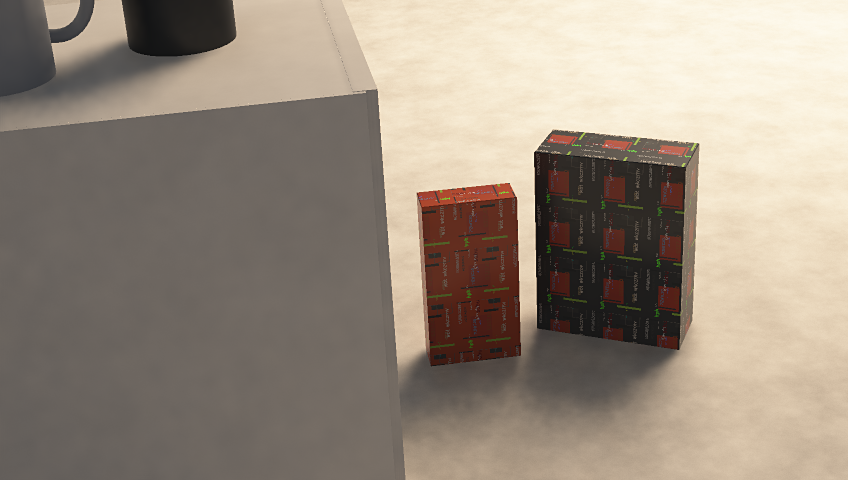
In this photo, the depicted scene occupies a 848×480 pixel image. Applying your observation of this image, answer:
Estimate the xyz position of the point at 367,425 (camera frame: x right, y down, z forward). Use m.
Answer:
(-0.042, 0.138, 1.004)

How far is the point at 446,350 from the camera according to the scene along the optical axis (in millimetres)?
1419

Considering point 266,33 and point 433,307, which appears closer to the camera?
point 266,33

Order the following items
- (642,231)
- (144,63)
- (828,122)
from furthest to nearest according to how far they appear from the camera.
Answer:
1. (828,122)
2. (642,231)
3. (144,63)

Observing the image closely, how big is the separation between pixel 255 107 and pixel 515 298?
57.8cm

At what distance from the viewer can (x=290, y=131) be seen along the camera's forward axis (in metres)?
0.894

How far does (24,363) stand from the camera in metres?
0.936

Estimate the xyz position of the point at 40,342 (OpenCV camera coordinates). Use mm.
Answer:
(-264, 71, 931)

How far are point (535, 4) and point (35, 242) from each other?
181.3cm

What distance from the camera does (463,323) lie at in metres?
1.408

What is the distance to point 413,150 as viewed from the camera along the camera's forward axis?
1964 mm

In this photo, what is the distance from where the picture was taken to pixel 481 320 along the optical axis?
140.9 cm

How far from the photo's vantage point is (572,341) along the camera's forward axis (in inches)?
57.34

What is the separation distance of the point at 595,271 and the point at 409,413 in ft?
0.828

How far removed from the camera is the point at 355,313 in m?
0.961

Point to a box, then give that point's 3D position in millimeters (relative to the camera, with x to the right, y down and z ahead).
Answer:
[470, 273], at (48, 34, 1383)

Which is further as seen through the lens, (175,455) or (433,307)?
(433,307)

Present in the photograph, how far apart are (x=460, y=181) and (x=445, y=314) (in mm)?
482
